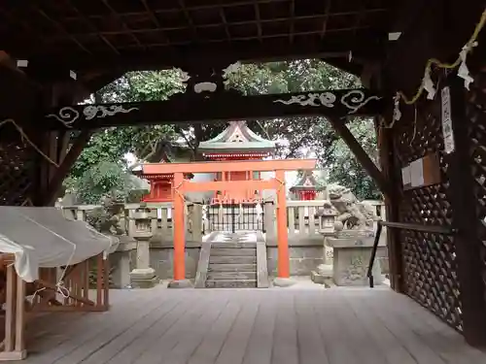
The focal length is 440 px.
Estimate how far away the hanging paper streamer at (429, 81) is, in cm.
322.1
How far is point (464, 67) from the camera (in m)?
2.529
